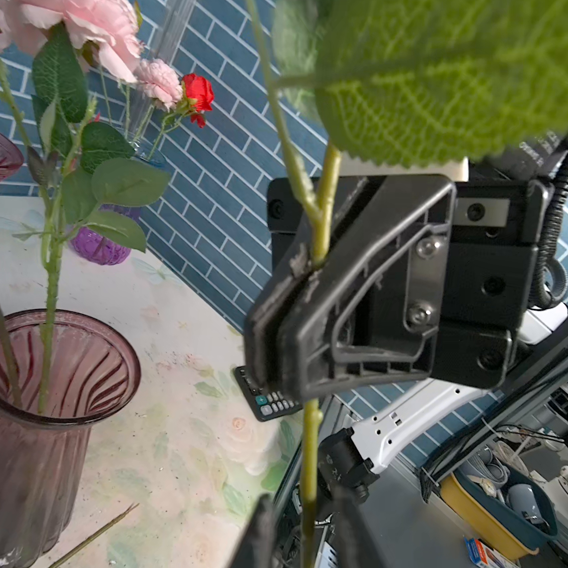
1. sideways offset the vase at pixel [1, 507] vs gripper
A) right 0.234 meters
B) left 0.234 meters
B)
2. Robot, how far forward along the gripper's pointing direction is the vase at pixel [1, 507] from your fingertips?
A) 0.111 meters
B) 0.203 meters
C) 0.061 meters
A)
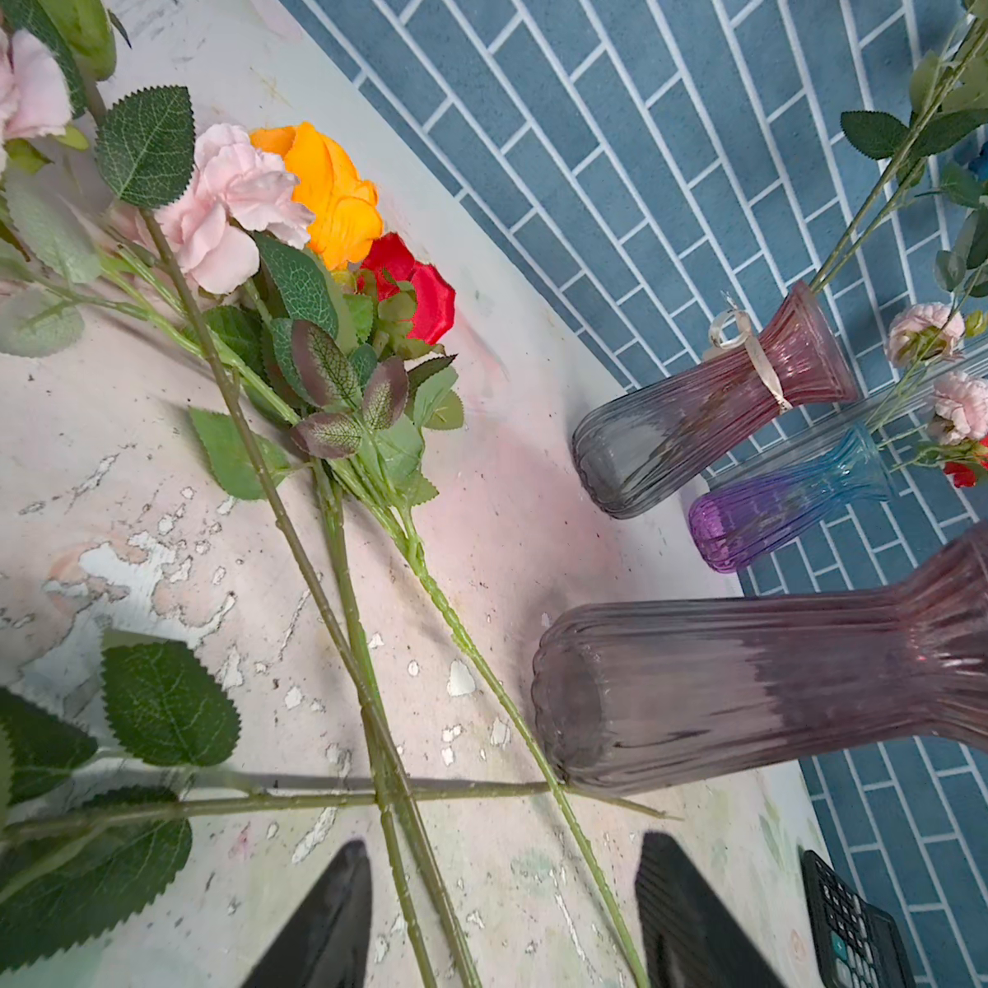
3. sideways offset the leaf at pixel [149, 125] vs gripper
A) left 0.119 meters
B) right 0.119 meters
A)
4. Robot, how far forward along the gripper's pointing direction is the pink vase at pixel [758, 697] from your fingertips?
A) 1.410 meters
B) 0.660 meters
C) 0.145 meters
D) 0.309 meters
C)
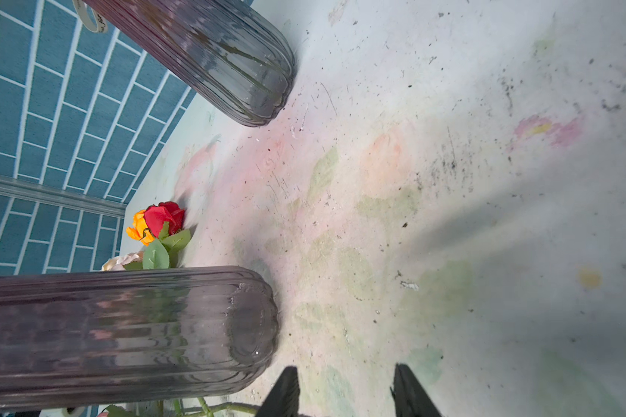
5. sideways offset the red rose vs gripper
A) right 0.270 meters
B) left 0.270 meters
B)
6. Robot, how far forward along the gripper's pointing direction is the red rose from your fingertips?
A) 0.197 meters
B) 0.311 meters
C) 0.490 meters
D) 0.773 meters
B)
